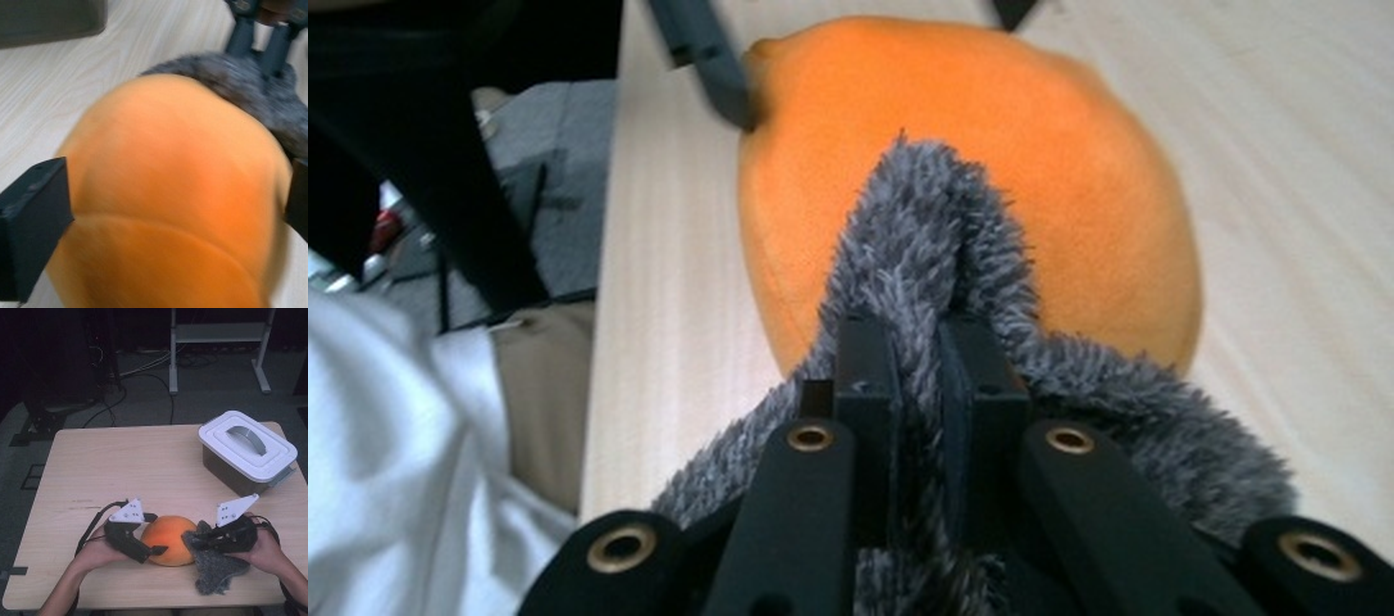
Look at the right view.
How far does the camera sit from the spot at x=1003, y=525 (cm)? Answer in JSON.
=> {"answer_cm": 7.3}
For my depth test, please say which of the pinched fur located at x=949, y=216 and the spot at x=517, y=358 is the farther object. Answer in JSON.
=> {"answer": "spot at x=517, y=358"}
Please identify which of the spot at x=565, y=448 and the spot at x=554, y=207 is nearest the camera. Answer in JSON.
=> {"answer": "spot at x=565, y=448"}
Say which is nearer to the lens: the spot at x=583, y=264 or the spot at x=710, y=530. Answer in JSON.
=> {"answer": "spot at x=710, y=530"}
